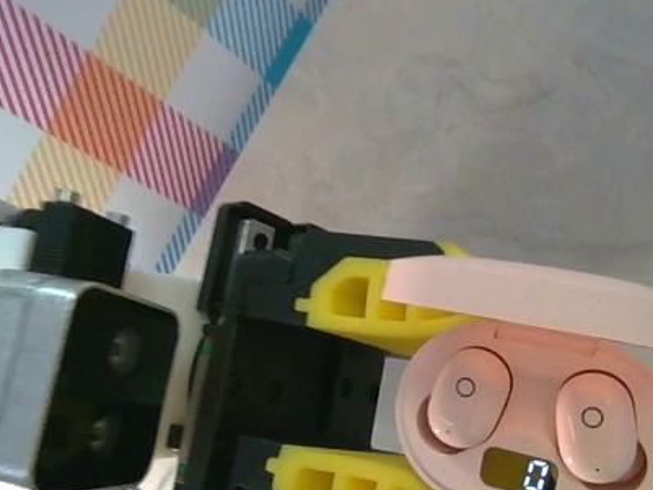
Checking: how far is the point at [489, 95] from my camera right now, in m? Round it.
0.51 m

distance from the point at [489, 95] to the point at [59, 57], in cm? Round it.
40 cm

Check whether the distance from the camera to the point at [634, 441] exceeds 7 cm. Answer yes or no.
Yes

